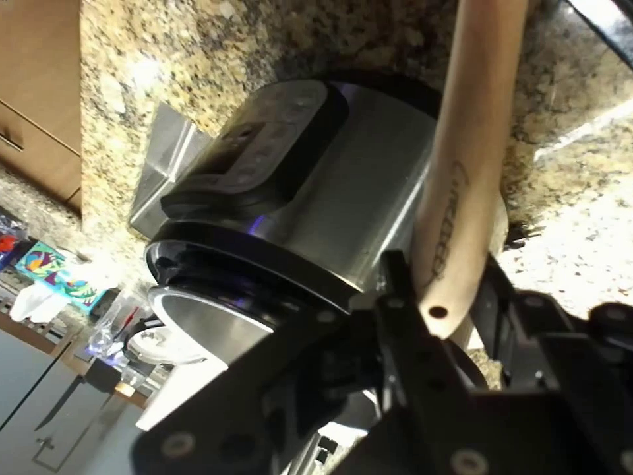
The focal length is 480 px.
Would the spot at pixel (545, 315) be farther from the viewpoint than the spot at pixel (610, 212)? No
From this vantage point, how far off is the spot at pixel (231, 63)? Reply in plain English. From the look of it, the spot at pixel (231, 63) is 17.4 inches from the camera.
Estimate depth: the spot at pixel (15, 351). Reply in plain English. Along the camera's viewing axis, the spot at pixel (15, 351) is 181.0 inches out.
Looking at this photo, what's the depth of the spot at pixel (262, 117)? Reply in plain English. In camera coordinates, the spot at pixel (262, 117) has a depth of 12.4 inches.
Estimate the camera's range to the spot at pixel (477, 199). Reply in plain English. Relative to the camera, the spot at pixel (477, 199) sits at a depth of 5.6 inches.
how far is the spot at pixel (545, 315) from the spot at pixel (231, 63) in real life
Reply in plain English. The estimated distance from the spot at pixel (545, 315) to the spot at pixel (231, 63) is 15.4 inches.
